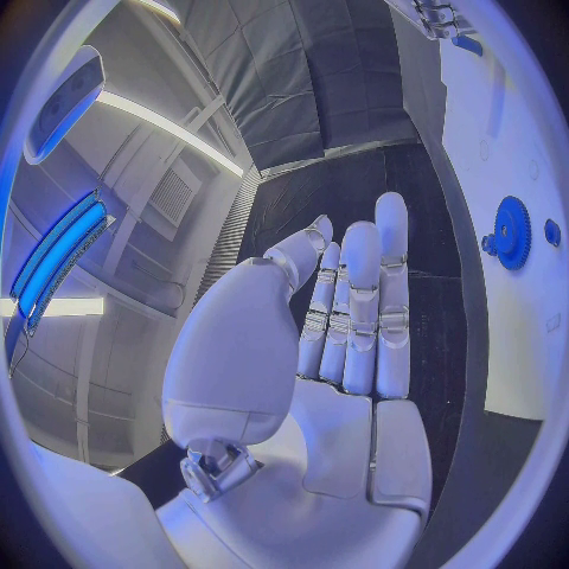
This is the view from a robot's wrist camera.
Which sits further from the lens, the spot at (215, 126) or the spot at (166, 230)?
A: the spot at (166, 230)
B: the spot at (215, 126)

B

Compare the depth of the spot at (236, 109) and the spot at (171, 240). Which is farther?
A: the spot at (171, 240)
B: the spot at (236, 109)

A

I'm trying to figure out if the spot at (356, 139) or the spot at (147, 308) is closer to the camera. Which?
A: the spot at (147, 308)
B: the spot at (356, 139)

B

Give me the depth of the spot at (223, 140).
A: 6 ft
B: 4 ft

A

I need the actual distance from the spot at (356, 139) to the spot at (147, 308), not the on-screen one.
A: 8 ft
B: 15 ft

A

